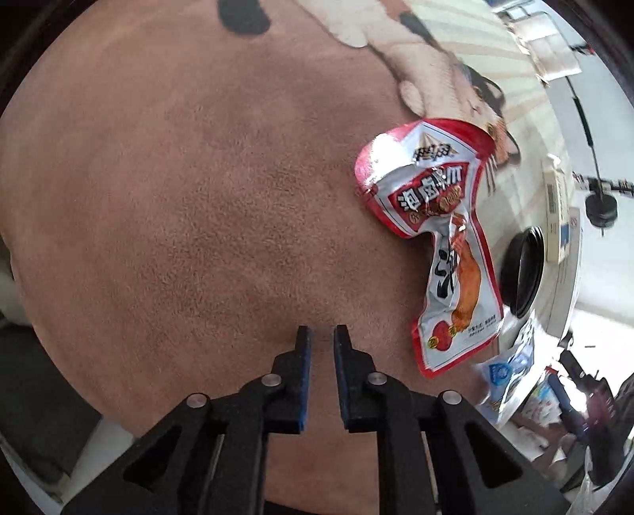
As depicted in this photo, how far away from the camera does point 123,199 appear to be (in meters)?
0.09

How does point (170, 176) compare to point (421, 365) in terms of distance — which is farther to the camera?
point (421, 365)

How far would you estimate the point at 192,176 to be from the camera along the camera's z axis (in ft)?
0.33

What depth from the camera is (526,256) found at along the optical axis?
17.6 centimetres

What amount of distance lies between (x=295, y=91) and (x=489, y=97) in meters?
0.20

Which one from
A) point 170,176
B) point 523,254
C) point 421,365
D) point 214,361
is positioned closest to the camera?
point 170,176

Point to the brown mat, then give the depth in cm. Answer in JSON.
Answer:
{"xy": [178, 198], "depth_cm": 10.0}

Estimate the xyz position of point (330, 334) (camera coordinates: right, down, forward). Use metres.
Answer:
(0.007, 0.038, 0.132)

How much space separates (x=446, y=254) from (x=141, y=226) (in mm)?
165

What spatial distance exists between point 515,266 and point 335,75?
0.21m

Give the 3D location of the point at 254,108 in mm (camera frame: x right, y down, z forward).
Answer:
(-32, -81, 102)

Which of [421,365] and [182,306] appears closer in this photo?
[182,306]

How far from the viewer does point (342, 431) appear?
14.9 centimetres

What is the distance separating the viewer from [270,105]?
10.4 centimetres

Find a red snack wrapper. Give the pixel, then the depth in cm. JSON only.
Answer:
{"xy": [436, 238], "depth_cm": 12.5}

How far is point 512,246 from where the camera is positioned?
16.9 cm

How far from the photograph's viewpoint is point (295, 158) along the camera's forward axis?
0.369 feet

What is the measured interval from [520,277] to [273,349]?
233 millimetres

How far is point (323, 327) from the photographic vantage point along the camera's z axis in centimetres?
13.0
